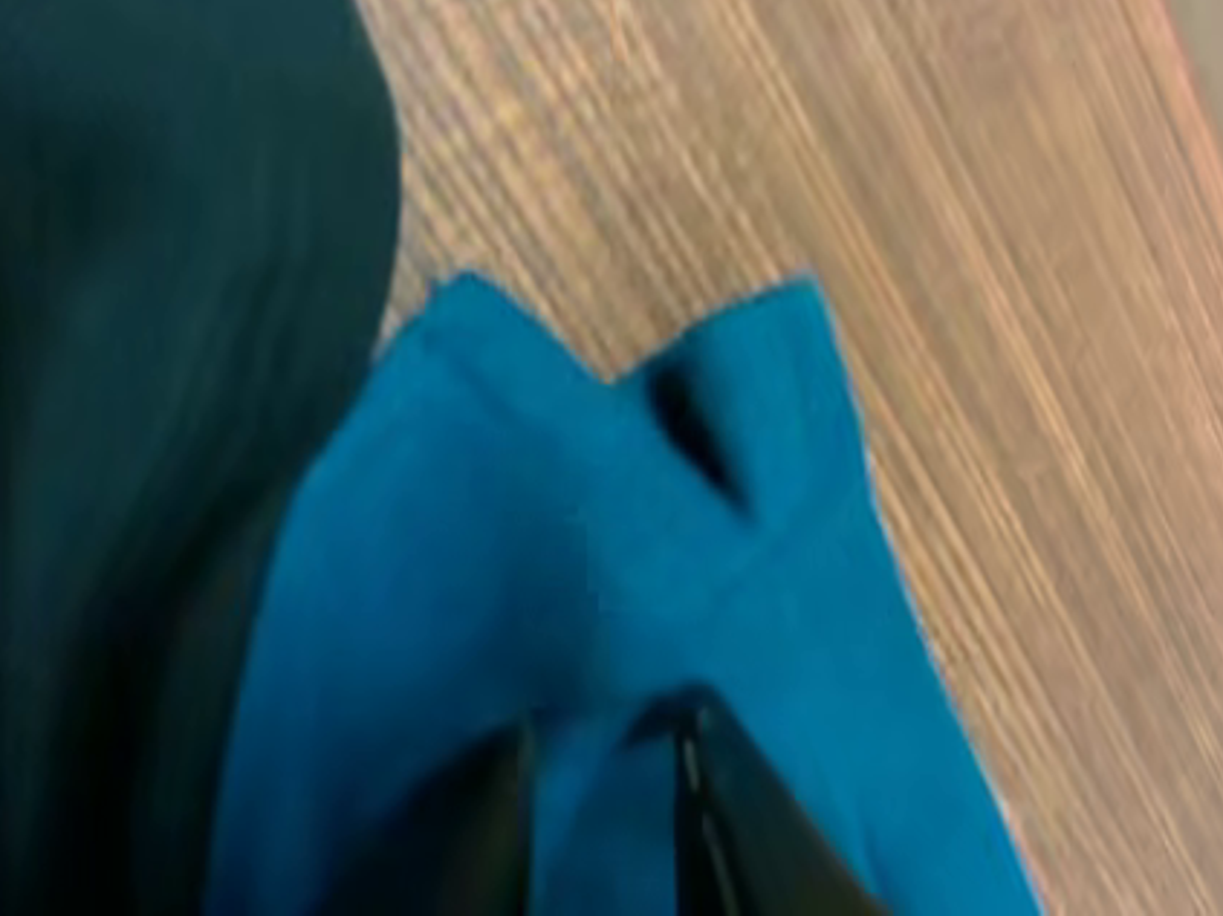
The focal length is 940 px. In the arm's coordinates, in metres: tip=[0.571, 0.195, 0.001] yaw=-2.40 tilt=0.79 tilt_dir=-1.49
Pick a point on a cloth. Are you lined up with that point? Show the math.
Cloth: pixel (573, 544)
Going straight down, the gripper lands at: (543, 707)
Offset right in the image ≈ 0.003 m
Offset up in the image ≈ 0.019 m
Image right, in the arm's axes = (cos(yaw), sin(yaw)) = (cos(-2.40), sin(-2.40)) = (-0.737, -0.675)
Image up, in the arm's axes = (-sin(yaw), cos(yaw)) = (0.675, -0.737)
Move = offset right × image right + offset up × image up = 0.003 × (-0.737, -0.675) + 0.019 × (0.675, -0.737) = (0.011, -0.016) m
Target = tip + move = (0.571, 0.195) + (0.011, -0.016) = (0.582, 0.179) m
Length of the move = √(0.011² + (-0.016)²) = 0.019 m
Lined up (within 0.02 m)? 0.019 < 0.02, so yes
